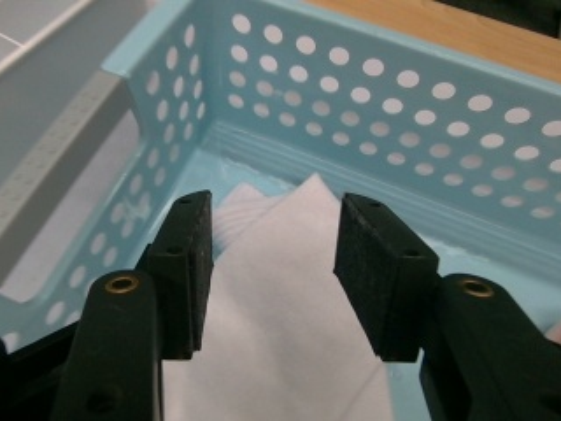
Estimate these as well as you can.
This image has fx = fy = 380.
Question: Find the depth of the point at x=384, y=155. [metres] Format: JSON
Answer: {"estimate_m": 0.200}

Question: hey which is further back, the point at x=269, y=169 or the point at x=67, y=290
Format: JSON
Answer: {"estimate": "point at x=269, y=169"}

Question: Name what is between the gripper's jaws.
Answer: white cloth-like material

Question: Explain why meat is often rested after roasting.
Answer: Resting lets the juices redistribute so that less liquid is lost when the meat is cut.

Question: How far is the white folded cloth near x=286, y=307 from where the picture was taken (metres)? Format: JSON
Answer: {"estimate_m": 0.167}

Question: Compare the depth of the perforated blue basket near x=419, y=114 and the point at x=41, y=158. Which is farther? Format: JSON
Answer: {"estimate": "perforated blue basket near x=419, y=114"}

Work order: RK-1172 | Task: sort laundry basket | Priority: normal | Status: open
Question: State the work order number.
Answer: The work order number is RK-1172.

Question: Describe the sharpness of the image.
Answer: slightly soft and grainy

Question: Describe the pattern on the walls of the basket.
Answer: rows of round holes

